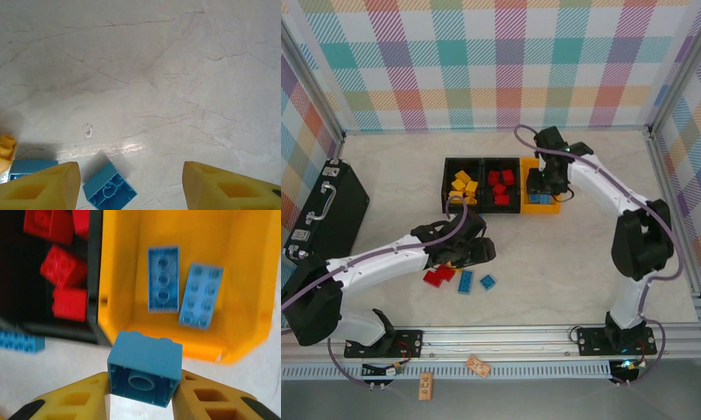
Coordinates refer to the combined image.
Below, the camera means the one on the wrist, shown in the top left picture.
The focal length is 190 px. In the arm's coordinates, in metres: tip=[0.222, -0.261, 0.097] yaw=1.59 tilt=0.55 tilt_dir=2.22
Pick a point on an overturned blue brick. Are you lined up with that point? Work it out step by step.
Overturned blue brick: at (108, 189)
Where the gripper would land: (88, 129)
Offset right in the picture ≈ 0.013 m
Offset up in the picture ≈ -0.053 m
Picture right, in the arm's axes = (cos(yaw), sin(yaw)) = (cos(1.59), sin(1.59)) = (-0.019, 1.000)
Picture up, in the arm's axes = (-sin(yaw), cos(yaw)) = (-1.000, -0.019)
Move = offset right * picture right + offset up * picture up = 0.013 * (-0.019, 1.000) + (-0.053) * (-1.000, -0.019) = (0.053, 0.014) m
Goal = tip + move = (0.222, -0.261) + (0.053, 0.014) = (0.275, -0.247) m
Length of the move = sqrt(0.053^2 + 0.014^2) = 0.055 m
Lined up (within 0.02 m)? 0.055 >= 0.02, so no
